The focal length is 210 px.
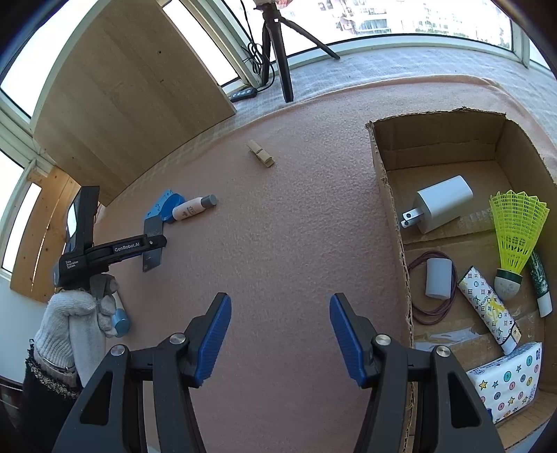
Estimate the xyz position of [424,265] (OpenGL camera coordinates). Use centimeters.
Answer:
(10.7, -1.7, -13.3)

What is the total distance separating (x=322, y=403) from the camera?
0.447ft

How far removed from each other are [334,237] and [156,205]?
293 mm

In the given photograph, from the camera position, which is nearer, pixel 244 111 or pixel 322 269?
pixel 322 269

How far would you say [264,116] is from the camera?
0.294m

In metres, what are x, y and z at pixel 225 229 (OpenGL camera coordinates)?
(-0.061, 0.015, -0.236)

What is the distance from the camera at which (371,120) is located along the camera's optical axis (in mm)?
209

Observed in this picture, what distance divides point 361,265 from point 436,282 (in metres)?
0.061

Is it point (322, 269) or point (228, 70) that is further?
point (228, 70)

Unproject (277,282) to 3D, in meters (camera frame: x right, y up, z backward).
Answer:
(-0.002, -0.035, -0.187)

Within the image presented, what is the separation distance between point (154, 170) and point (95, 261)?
0.983 ft

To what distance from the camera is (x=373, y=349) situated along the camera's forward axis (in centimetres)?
7.1

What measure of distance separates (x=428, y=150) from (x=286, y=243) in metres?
0.157

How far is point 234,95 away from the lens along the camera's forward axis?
357mm

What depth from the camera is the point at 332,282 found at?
6.57 inches

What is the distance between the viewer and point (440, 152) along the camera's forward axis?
0.457ft

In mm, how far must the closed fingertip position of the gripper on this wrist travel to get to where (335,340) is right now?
61

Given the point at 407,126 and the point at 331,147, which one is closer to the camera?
the point at 407,126

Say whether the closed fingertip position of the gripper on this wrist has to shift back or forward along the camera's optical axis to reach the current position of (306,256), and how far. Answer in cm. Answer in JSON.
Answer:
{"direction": "forward", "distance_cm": 5.5}

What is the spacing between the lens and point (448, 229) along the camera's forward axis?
130 millimetres

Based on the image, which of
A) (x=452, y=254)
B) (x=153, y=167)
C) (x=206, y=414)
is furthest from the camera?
(x=153, y=167)

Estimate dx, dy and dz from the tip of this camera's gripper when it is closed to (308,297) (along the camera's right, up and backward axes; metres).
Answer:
(0.022, -0.008, -0.041)

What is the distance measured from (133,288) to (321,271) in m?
0.292

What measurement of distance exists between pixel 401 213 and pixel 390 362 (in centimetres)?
12.8

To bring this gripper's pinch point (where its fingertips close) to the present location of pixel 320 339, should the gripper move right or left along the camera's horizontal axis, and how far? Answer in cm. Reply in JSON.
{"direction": "right", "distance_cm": 3.0}

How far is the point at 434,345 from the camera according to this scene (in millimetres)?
109

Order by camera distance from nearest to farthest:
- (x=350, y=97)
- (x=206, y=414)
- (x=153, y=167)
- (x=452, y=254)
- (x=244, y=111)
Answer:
(x=452, y=254) → (x=206, y=414) → (x=350, y=97) → (x=244, y=111) → (x=153, y=167)
